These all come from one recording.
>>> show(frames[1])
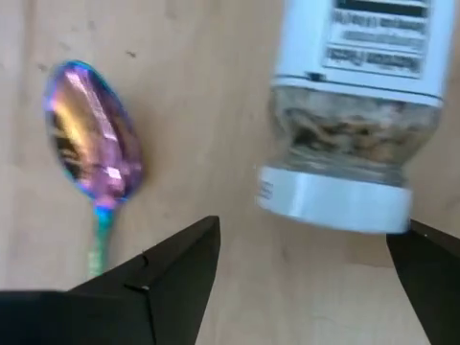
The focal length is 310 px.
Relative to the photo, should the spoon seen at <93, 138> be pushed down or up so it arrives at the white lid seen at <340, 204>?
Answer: Down.
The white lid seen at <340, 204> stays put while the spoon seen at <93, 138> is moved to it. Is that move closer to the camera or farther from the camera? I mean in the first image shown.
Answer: Closer.
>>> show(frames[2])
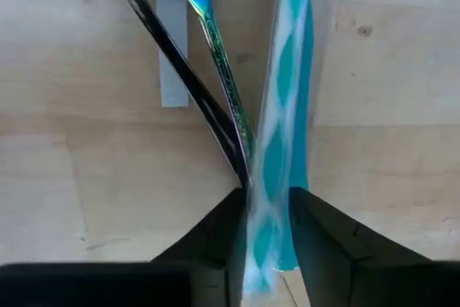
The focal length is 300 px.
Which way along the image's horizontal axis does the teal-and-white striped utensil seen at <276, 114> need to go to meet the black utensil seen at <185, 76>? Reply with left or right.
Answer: Left.
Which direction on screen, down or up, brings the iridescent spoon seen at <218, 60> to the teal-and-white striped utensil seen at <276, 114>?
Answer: Down.
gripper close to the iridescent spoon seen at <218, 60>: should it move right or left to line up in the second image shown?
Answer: Left.
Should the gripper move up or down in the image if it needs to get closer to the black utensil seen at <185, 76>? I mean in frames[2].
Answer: Up.
